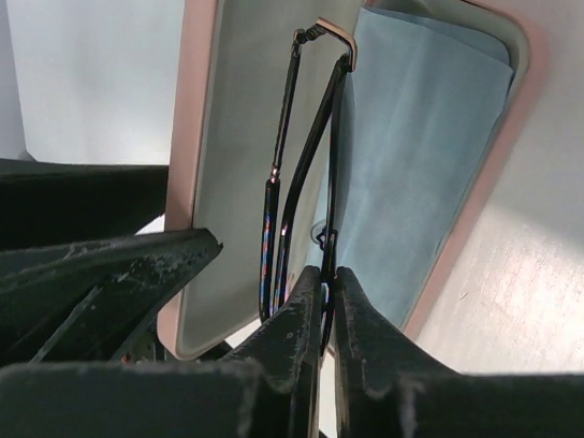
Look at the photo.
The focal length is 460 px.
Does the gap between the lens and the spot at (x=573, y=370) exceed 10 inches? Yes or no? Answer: No
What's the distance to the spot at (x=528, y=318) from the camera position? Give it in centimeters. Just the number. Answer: 15.9
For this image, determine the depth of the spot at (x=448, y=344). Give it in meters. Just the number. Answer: 0.188
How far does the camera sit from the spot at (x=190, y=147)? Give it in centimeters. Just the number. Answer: 14.7
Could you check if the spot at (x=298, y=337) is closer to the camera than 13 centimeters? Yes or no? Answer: Yes
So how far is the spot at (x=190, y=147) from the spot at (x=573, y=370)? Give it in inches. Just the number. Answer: 5.9
